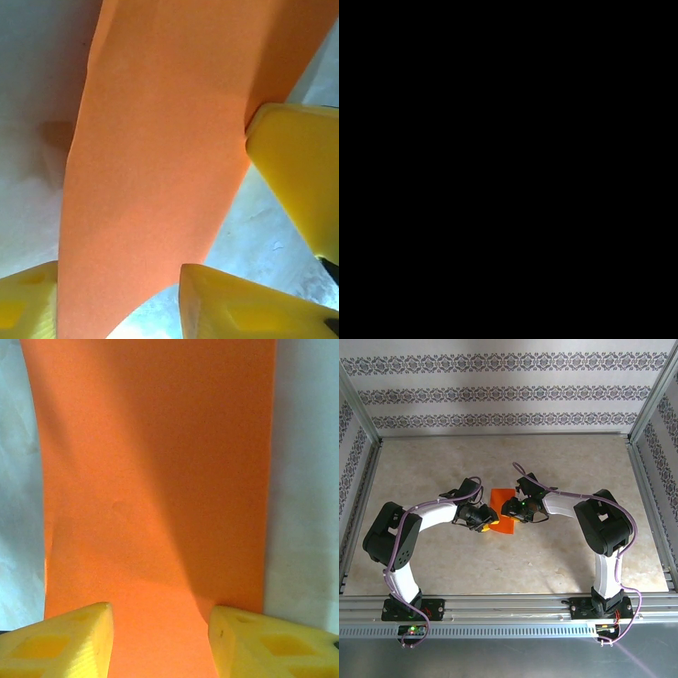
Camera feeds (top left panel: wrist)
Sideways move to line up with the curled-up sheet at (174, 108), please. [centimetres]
1.4cm right
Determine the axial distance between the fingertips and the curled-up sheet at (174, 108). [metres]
about 0.031m
